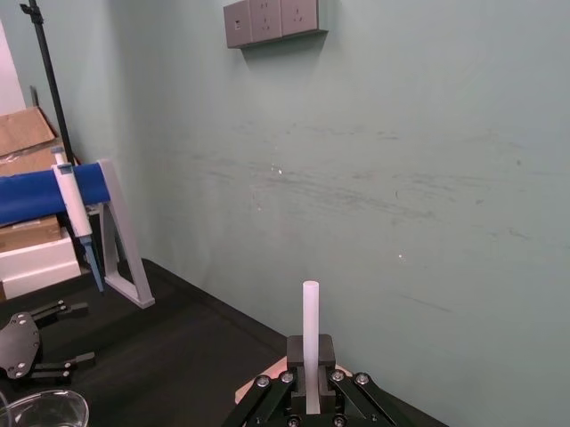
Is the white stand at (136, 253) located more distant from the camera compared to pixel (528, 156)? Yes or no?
yes
